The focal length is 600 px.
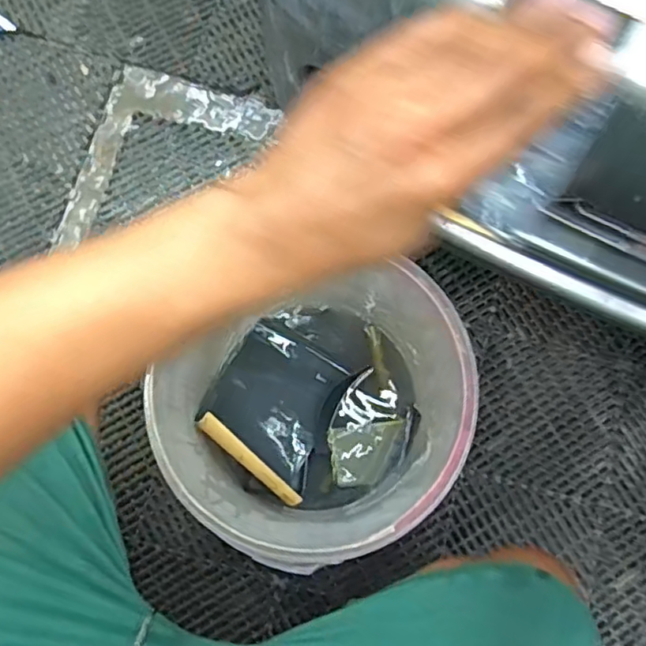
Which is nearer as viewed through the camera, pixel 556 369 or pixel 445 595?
pixel 445 595

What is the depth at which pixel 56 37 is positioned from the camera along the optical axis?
38.27 inches

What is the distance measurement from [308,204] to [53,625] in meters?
0.400

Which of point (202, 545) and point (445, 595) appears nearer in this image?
point (445, 595)

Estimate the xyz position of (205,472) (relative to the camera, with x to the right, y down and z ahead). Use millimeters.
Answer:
(-120, 152, 616)

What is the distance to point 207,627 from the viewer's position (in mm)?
790

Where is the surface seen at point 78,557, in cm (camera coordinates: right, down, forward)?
(-20.0, 19.1, 49.3)

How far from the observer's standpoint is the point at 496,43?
262mm

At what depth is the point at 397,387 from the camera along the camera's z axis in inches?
29.51

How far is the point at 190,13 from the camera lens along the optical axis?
0.984 metres

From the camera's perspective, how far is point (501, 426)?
0.845 m

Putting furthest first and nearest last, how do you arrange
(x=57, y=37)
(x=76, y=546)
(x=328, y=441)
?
(x=57, y=37) > (x=328, y=441) > (x=76, y=546)

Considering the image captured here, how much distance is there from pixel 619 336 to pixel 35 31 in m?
1.022

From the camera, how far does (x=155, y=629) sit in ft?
1.598

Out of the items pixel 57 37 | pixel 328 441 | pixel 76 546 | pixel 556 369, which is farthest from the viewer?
pixel 57 37

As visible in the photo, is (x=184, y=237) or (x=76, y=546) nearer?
(x=184, y=237)

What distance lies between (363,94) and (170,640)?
16.69 inches

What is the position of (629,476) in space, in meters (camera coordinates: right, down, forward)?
(0.420, 0.211, 0.830)

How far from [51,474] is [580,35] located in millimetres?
479

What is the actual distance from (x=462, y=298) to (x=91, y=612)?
61.6 centimetres

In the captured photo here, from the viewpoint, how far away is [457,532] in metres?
0.812

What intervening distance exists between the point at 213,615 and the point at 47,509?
1.277 feet

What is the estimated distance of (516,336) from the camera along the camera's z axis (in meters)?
0.865
